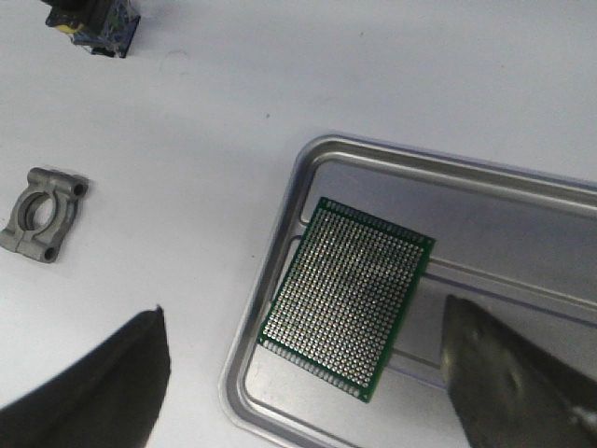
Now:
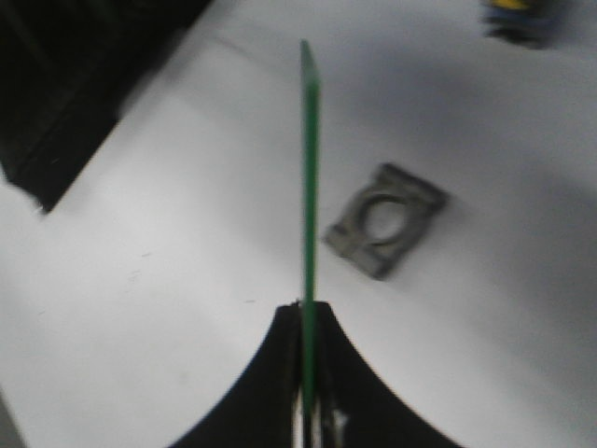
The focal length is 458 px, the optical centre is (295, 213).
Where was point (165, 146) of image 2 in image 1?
out of view
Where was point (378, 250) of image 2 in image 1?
[38, 238]
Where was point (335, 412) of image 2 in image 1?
on the gripper
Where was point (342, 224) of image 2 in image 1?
[11, 226]
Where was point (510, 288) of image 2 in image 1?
[137, 235]
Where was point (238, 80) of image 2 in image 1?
out of view
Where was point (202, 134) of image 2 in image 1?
out of view
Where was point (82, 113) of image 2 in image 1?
out of view
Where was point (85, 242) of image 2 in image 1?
out of view
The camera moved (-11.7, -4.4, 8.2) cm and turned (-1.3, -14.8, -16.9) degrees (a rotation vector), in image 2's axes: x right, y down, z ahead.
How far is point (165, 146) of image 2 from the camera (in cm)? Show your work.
In image 1: out of view, so can't triangulate
Estimated depth: about 33.8 cm
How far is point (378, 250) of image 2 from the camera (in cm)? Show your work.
In image 1: (38, 238)
Lens distortion: small
Without the rotation = (38, 238) rotated by (1.3, 14.8, 16.9) degrees = (180, 174)
Disparity in x = 180 - 378 = -198 px
Pixels from centre = 180 - 295 = -115 px
Depth = (focal length * move right - pixels from centre * move ahead) / disparity = (458 * (-11.7) - (-115) * 8.2) / (-198) = (-5358.6 - (-943)) / (-198) = -4415.6 / (-198) = 22.3 cm
